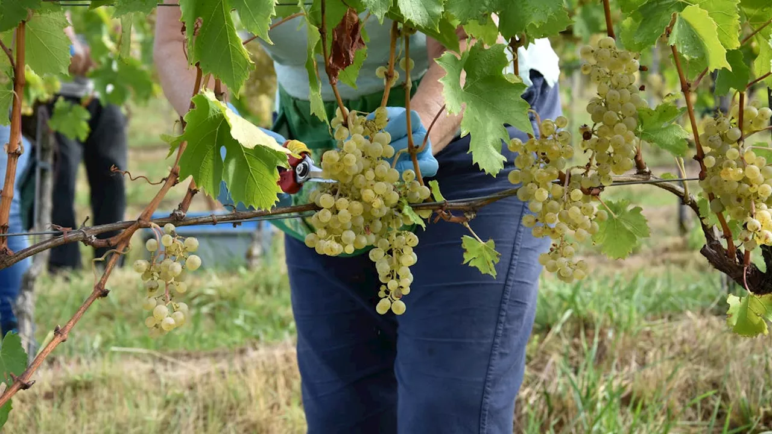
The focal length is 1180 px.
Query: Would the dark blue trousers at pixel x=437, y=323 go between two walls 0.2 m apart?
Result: No.
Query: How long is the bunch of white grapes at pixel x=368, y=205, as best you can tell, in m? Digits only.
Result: 0.23
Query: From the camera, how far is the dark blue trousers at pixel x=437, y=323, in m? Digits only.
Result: 1.60
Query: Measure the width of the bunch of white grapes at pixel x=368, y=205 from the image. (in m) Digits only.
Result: 0.14
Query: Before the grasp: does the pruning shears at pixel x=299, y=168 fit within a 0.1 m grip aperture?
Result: Yes.
